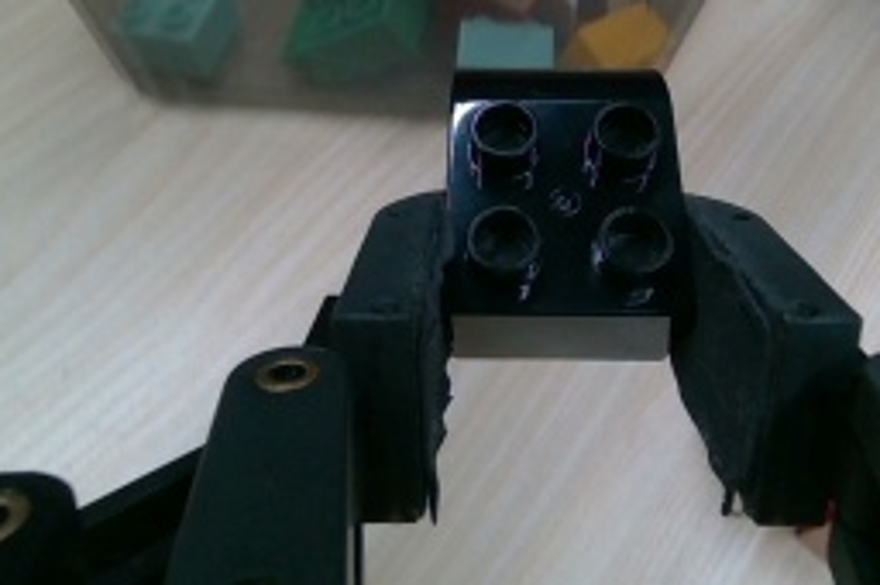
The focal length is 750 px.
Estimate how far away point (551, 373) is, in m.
0.227
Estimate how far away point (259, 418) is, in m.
0.065
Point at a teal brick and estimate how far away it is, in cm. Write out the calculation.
Location: (180, 12)
Endpoints: (122, 13), (234, 32)
Apparent span = sqrt((234 - 122)^2 + (32 - 13)^2) = 114 px
True span: about 3.3 cm
Depth = focal length * true span / apparent span = 750 * 3.3 / 114 = 21.7 cm
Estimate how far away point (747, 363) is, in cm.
7.8
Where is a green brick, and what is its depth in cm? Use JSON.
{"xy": [359, 25], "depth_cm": 22.5}
